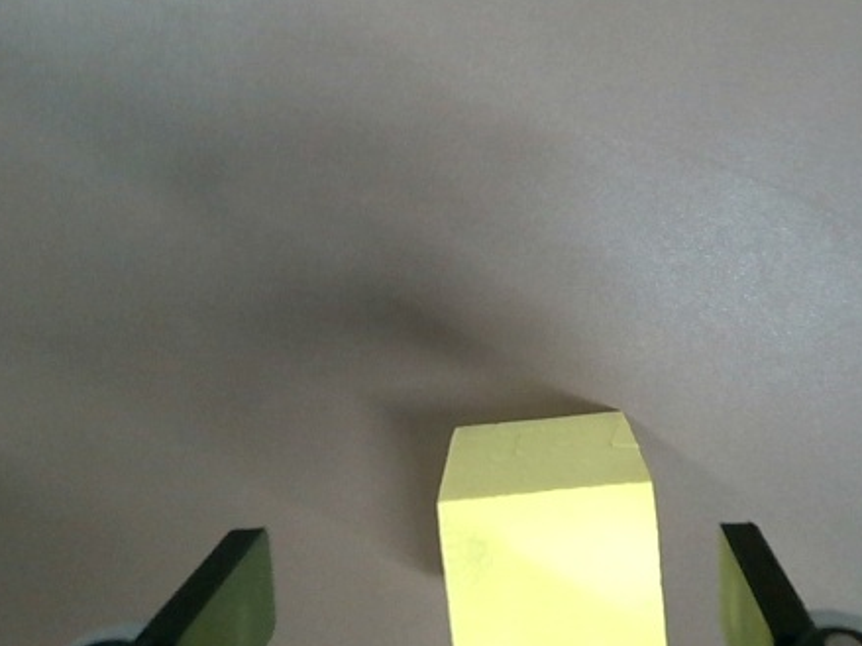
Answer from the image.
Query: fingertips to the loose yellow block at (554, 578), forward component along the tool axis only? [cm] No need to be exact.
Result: 4cm
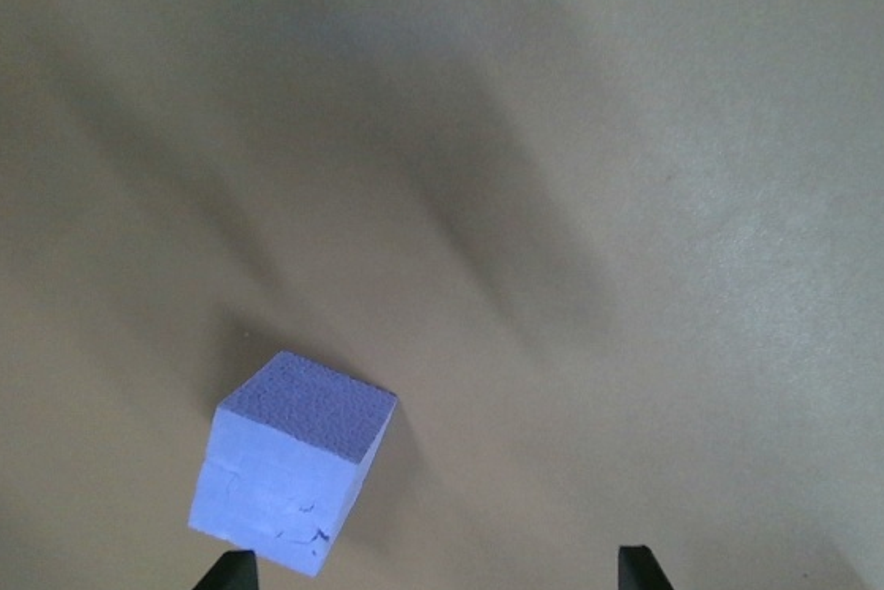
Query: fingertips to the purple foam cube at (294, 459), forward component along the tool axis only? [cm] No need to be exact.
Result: 7cm
